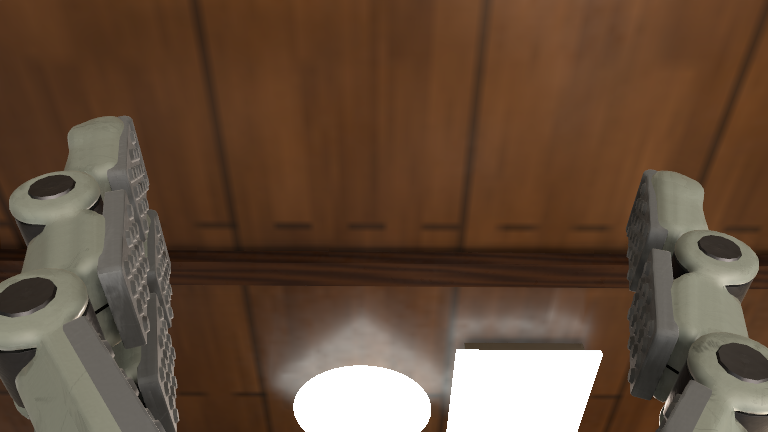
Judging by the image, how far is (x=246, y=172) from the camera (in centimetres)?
175.6

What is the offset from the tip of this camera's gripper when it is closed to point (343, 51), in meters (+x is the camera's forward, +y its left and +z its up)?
(1.393, 0.109, 0.429)

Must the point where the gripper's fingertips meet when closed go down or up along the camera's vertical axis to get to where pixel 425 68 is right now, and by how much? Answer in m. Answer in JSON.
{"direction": "up", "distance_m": 0.391}

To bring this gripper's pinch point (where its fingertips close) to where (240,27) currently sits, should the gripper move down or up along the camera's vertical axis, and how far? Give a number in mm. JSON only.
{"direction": "up", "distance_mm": 480}

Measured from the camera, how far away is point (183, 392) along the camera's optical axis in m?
2.358

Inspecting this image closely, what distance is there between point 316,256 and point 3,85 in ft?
3.282

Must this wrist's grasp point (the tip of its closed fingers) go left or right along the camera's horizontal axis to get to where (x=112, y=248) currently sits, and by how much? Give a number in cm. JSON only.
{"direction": "left", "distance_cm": 4.6}

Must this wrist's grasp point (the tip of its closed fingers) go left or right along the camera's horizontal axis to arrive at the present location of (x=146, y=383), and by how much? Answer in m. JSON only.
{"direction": "left", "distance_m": 0.045}

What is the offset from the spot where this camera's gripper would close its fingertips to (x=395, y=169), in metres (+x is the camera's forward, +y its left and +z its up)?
(1.603, -0.032, 0.135)

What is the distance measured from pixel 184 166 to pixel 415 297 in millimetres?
884

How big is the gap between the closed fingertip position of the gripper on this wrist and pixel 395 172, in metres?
1.614

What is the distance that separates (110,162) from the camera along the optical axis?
0.376 feet

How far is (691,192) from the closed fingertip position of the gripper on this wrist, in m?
0.068

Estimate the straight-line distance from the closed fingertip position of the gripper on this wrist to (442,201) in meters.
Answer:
1.680

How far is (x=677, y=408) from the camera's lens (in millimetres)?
86

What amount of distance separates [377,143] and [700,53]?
35.21 inches

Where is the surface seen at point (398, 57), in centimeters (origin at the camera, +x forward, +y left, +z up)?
(154.8, -3.8, 42.0)

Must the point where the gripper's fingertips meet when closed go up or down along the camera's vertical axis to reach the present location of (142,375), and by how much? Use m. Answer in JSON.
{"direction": "down", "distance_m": 0.033}

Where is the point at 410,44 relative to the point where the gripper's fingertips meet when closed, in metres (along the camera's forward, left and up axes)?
(1.382, -0.067, 0.444)

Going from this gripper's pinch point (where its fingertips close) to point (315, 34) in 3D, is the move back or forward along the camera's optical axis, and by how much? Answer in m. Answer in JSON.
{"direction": "forward", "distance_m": 1.367}
